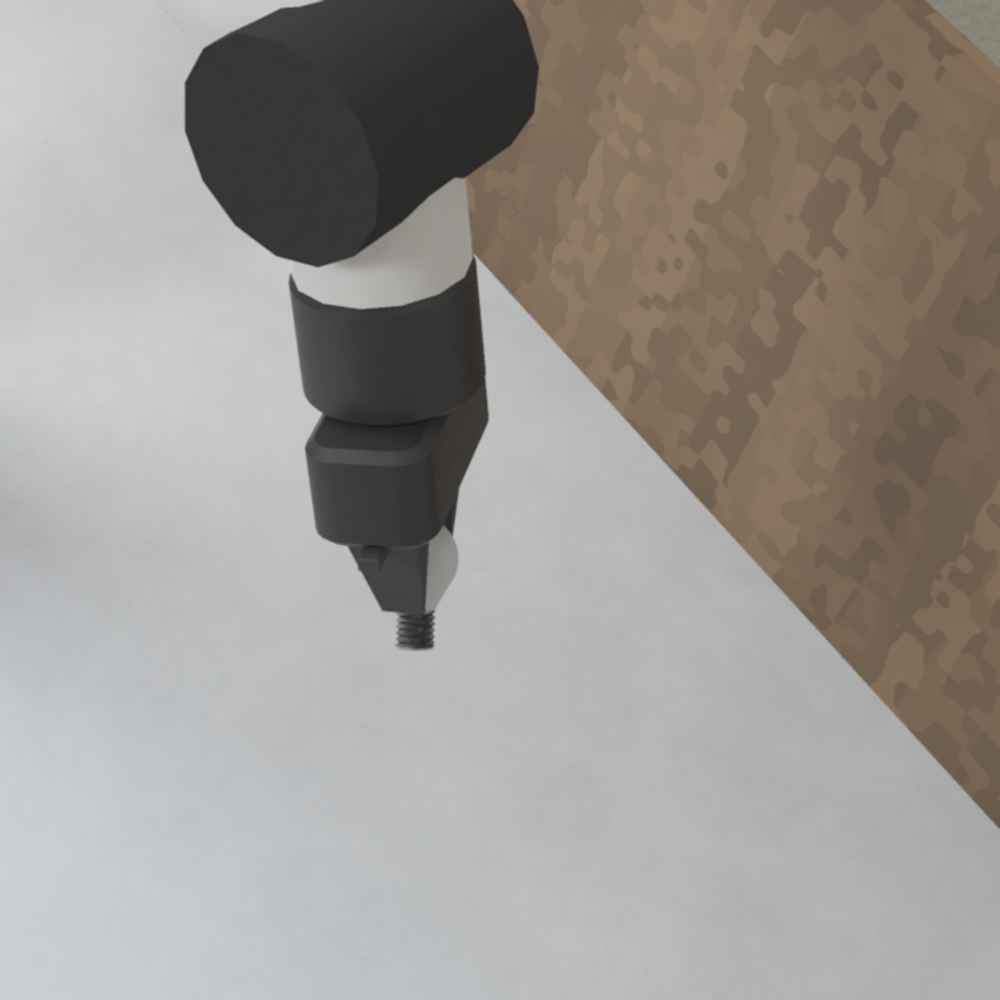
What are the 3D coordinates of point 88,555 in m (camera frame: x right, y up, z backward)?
(-0.211, -0.028, -1.303)

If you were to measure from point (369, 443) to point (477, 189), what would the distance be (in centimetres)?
54.8

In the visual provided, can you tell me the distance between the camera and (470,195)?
4.951 ft

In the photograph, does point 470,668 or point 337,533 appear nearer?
point 337,533

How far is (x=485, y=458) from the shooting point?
1.42 m

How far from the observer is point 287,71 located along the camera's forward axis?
895mm

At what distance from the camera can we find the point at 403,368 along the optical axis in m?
0.97

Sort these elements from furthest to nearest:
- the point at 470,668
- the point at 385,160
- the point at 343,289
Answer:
the point at 470,668, the point at 343,289, the point at 385,160

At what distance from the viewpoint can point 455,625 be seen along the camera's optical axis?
1339 millimetres

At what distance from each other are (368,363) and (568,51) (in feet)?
1.57

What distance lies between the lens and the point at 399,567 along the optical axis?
102.2cm

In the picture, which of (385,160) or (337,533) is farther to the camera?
(337,533)

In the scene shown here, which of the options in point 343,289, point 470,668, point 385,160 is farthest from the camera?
point 470,668

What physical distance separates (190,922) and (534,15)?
542mm

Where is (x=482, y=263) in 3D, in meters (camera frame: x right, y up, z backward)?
(-0.010, 0.142, -1.523)

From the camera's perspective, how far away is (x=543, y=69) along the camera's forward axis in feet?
4.65

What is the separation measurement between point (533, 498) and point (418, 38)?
52.6 cm

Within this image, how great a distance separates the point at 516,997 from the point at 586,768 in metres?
0.14

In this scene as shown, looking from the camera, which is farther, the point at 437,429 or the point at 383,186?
the point at 437,429

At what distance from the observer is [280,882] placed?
1.21 meters

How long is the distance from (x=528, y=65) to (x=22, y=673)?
45.5 cm

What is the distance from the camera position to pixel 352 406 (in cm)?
98.3

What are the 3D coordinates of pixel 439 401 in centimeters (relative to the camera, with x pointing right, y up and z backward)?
(-2.3, 3.8, -98.5)
